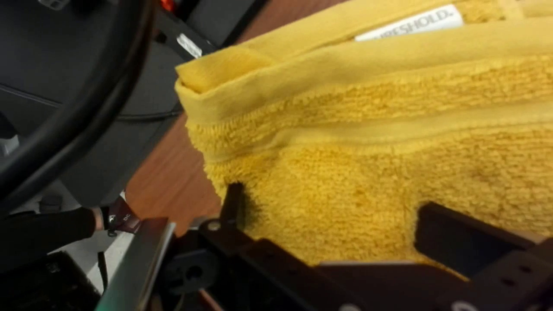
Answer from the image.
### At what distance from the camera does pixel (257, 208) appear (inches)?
6.2 inches

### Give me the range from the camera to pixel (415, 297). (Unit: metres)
0.083 metres

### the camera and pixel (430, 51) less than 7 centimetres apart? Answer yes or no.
no

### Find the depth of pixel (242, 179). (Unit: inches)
6.1 inches

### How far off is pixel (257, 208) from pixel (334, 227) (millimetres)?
39 millimetres

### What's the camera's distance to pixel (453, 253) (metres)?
0.130 metres

